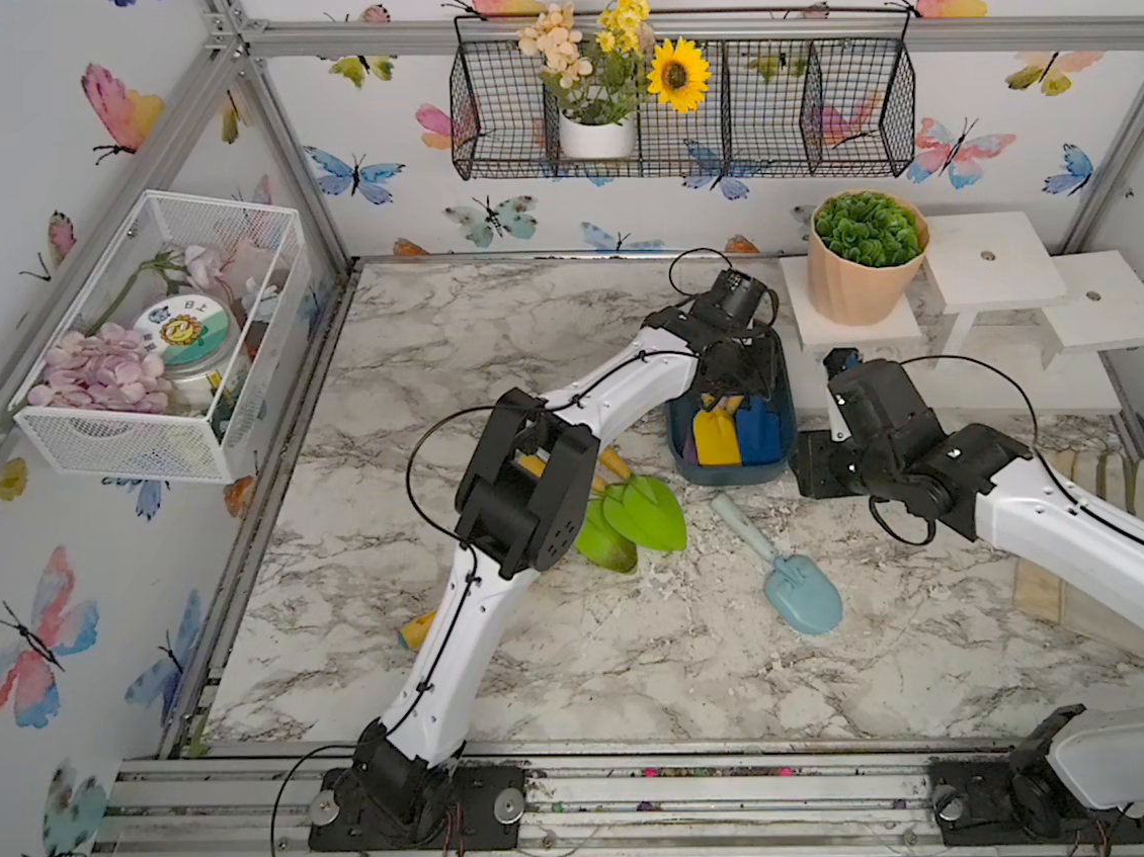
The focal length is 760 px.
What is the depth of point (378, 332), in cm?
114.6
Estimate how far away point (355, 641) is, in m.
0.86
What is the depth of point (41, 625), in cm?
69.0
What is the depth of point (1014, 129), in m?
1.08
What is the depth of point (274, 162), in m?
1.07
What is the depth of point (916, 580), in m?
0.90
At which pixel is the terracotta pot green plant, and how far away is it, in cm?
(868, 247), 85.2 cm
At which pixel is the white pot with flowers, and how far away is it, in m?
(609, 63), 0.873 m
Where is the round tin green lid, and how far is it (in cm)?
(195, 337), 66.4 cm
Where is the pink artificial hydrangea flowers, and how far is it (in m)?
(111, 366), 0.609 m
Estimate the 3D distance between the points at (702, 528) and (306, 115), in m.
0.78
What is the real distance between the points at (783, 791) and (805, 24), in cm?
87.9
